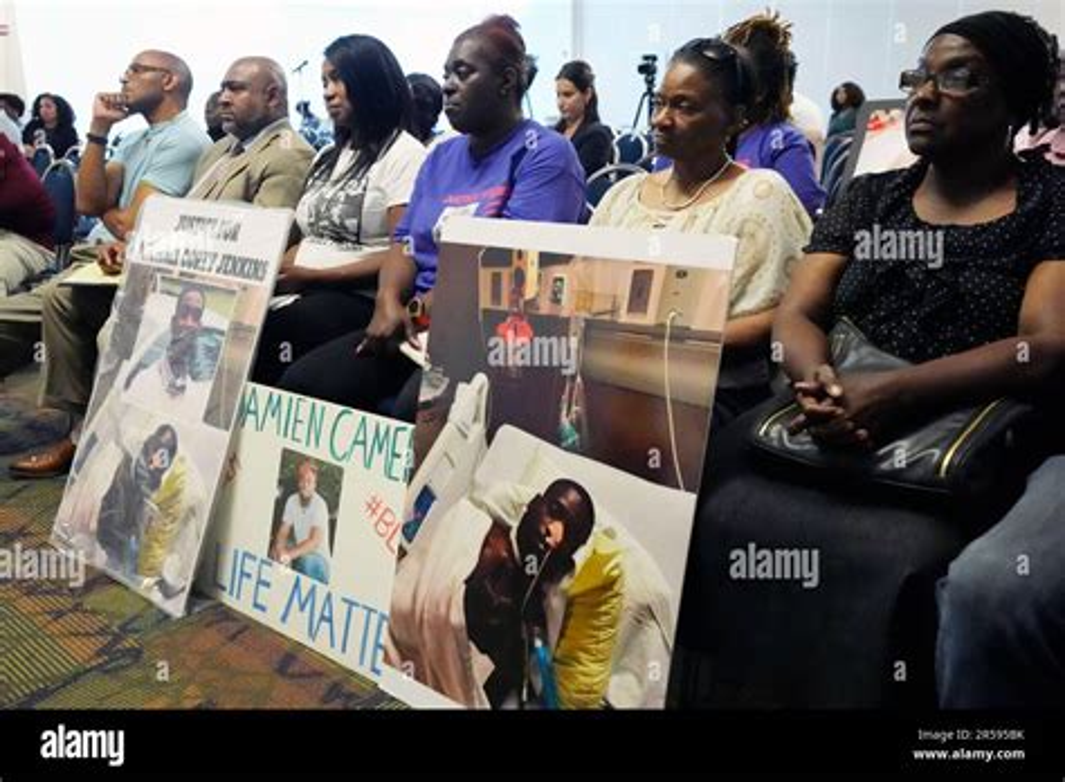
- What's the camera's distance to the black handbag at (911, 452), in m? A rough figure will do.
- around 2.32 meters
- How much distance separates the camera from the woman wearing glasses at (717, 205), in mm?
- around 2790 millimeters
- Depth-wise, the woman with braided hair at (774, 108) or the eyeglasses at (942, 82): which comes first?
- the eyeglasses
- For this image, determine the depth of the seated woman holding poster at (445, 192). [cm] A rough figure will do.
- around 330 centimeters
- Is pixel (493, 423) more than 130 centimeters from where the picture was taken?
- yep
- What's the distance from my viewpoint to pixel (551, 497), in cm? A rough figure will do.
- around 253 centimeters
